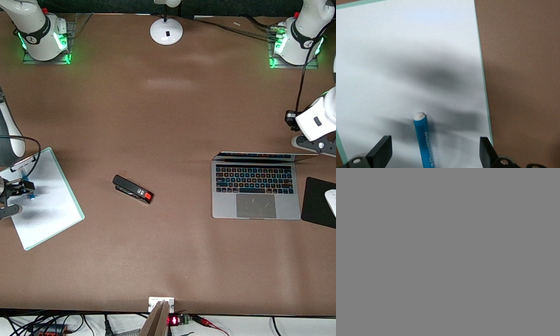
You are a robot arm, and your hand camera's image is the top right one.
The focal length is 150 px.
the blue marker @ column 425, row 145 camera distance - 20 centimeters
point column 548, row 120 distance from viewpoint - 21 centimeters
point column 553, row 49 depth estimate - 19 centimeters
point column 516, row 55 z distance from camera - 19 centimeters
